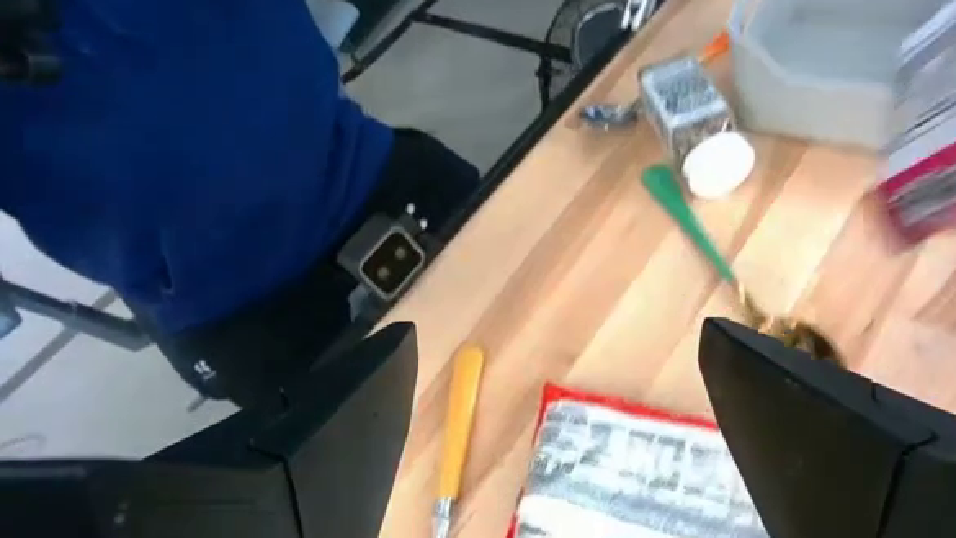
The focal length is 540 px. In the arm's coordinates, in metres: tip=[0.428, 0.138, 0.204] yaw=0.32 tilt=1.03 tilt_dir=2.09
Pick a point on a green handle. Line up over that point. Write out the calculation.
Green handle: pixel (659, 177)
Spot straight below the gripper: (664, 519)
Offset right in the image ≈ 0.029 m
Offset up in the image ≈ 0.228 m
Image right, in the arm's axes = (cos(yaw), sin(yaw)) = (cos(0.32), sin(0.32)) = (0.949, 0.315)
Image up, in the arm's axes = (-sin(yaw), cos(yaw)) = (-0.315, 0.949)
Move = offset right × image right + offset up × image up = 0.029 × (0.949, 0.315) + 0.228 × (-0.315, 0.949) = (-0.044, 0.226) m
New position = tip + move = (0.428, 0.138) + (-0.044, 0.226) = (0.384, 0.364) m
Distance to move = √((-0.044)² + 0.226²) = 0.230 m
Lined up before moving (within 0.02 m)? 0.230 ≥ 0.02, so no
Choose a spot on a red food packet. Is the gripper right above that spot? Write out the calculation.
Red food packet: pixel (633, 491)
Spot straight below the gripper: (664, 519)
Offset right in the image ≈ -0.014 m
Offset up in the image ≈ 0.013 m
Image right, in the arm's axes = (cos(yaw), sin(yaw)) = (cos(0.32), sin(0.32)) = (0.949, 0.315)
Image up, in the arm's axes = (-sin(yaw), cos(yaw)) = (-0.315, 0.949)
Move = offset right × image right + offset up × image up = -0.014 × (0.949, 0.315) + 0.013 × (-0.315, 0.949) = (-0.017, 0.008) m
New position = tip + move = (0.428, 0.138) + (-0.017, 0.008) = (0.411, 0.146) m
Distance to move = √((-0.017)² + 0.008²) = 0.019 m
Lined up (within 0.02 m)? 0.019 < 0.02, so yes
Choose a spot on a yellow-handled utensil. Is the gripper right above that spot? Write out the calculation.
Yellow-handled utensil: pixel (466, 376)
Spot straight below the gripper: (664, 519)
Offset right in the image ≈ -0.112 m
Offset up in the image ≈ 0.092 m
Image right, in the arm's axes = (cos(yaw), sin(yaw)) = (cos(0.32), sin(0.32)) = (0.949, 0.315)
Image up, in the arm's axes = (-sin(yaw), cos(yaw)) = (-0.315, 0.949)
Move = offset right × image right + offset up × image up = -0.112 × (0.949, 0.315) + 0.092 × (-0.315, 0.949) = (-0.135, 0.052) m
New position = tip + move = (0.428, 0.138) + (-0.135, 0.052) = (0.293, 0.190) m
Distance to move = √((-0.135)² + 0.052²) = 0.145 m
Lined up (within 0.02 m)? 0.145 ≥ 0.02, so no
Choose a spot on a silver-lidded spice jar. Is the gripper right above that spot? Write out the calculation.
Silver-lidded spice jar: pixel (683, 103)
Spot straight below the gripper: (664, 519)
Offset right in the image ≈ 0.054 m
Offset up in the image ≈ 0.252 m
Image right, in the arm's axes = (cos(yaw), sin(yaw)) = (cos(0.32), sin(0.32)) = (0.949, 0.315)
Image up, in the arm's axes = (-sin(yaw), cos(yaw)) = (-0.315, 0.949)
Move = offset right × image right + offset up × image up = 0.054 × (0.949, 0.315) + 0.252 × (-0.315, 0.949) = (-0.028, 0.256) m
New position = tip + move = (0.428, 0.138) + (-0.028, 0.256) = (0.400, 0.394) m
Distance to move = √((-0.028)² + 0.256²) = 0.258 m
Lined up (within 0.02 m)? 0.258 ≥ 0.02, so no
